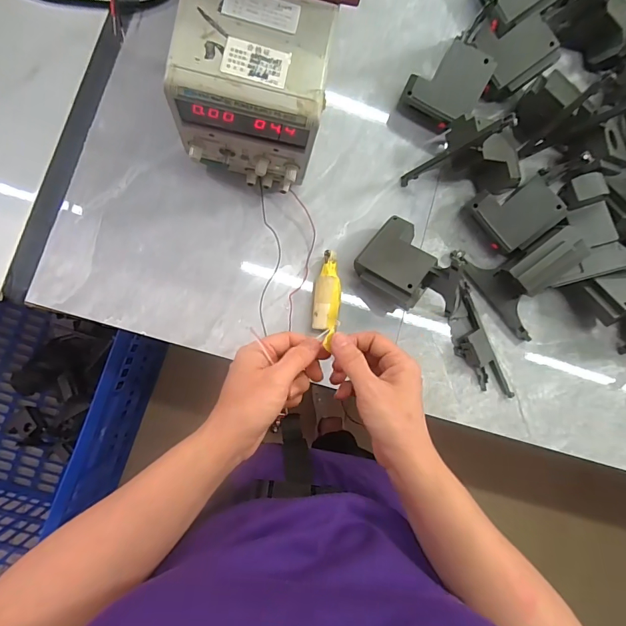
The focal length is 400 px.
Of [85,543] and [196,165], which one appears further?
[196,165]

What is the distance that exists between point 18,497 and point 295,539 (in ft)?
3.751

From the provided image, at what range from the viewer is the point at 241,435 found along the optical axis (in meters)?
0.284

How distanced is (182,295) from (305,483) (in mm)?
238

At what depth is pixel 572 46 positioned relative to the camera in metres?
0.536

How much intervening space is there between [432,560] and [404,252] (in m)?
0.281

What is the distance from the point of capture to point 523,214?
456 mm

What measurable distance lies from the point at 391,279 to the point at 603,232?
0.828ft

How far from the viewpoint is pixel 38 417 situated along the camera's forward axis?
1.100 metres

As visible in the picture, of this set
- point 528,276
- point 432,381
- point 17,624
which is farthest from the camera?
point 432,381

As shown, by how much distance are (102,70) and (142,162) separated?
113 millimetres

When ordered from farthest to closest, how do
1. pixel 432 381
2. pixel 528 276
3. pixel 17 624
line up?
pixel 432 381, pixel 528 276, pixel 17 624

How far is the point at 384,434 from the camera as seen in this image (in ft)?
0.961

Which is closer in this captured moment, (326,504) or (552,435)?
(326,504)

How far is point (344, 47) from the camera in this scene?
50.2 centimetres

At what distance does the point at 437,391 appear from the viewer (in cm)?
47.5

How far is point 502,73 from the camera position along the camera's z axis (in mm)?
484

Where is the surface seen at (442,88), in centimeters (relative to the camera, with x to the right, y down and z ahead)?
(15.2, -26.3, 47.4)

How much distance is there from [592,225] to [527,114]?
164 millimetres

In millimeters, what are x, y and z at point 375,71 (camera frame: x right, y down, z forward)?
(78, -302, 505)

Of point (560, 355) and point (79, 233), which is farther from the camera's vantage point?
point (560, 355)

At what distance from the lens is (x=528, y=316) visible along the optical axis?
0.501 metres

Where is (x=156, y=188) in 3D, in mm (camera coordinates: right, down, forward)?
(-176, -141, 456)
